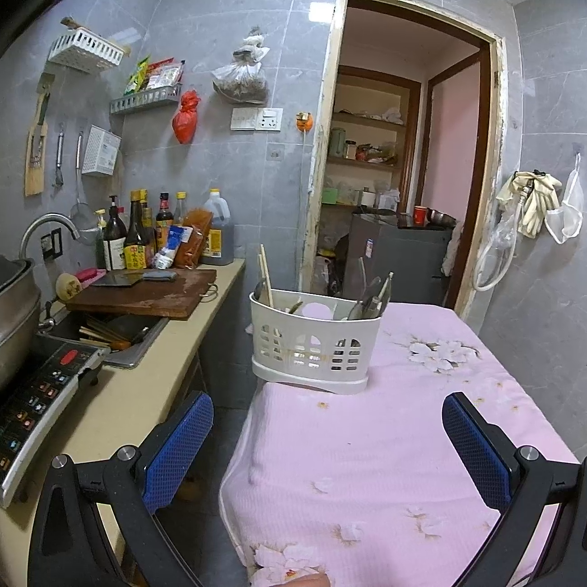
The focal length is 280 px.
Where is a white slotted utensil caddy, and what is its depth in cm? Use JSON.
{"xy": [314, 346], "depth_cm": 37.3}
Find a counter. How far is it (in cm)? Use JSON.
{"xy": [152, 389], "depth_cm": 33.7}
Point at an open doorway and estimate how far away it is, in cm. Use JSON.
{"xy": [400, 181], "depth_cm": 199.5}
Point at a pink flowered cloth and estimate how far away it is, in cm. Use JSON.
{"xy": [378, 452], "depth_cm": 31.3}
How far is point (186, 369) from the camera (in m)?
0.411
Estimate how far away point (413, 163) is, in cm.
190.8
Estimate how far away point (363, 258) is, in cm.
154.0
